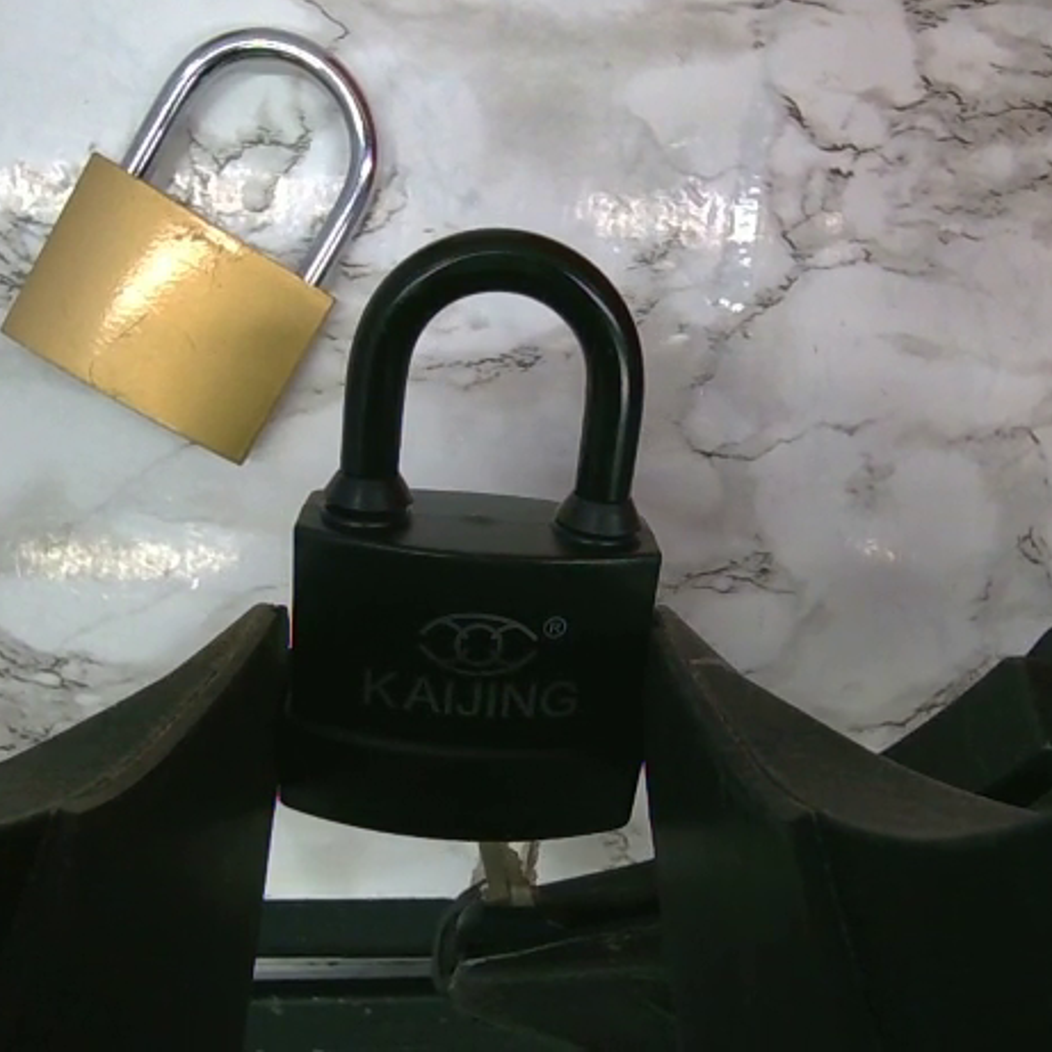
How wide must the gripper open to fit around the black KAIJING padlock at (471, 624), in millimetres? Digits only.
51
how long is the black KAIJING padlock at (471, 624) actually, not in the image
(Unit: millimetres) Digits only.
87
Say how far the brass padlock at (147, 300) is from the black KAIJING padlock at (471, 624). (Unit: millimetres) Digits only.
141
Quick one: depth of the brass padlock at (147, 300), in millimetres? Digits only.
217
Do you know how wide the brass padlock at (147, 300) is, in millimetres? Digits only.
60
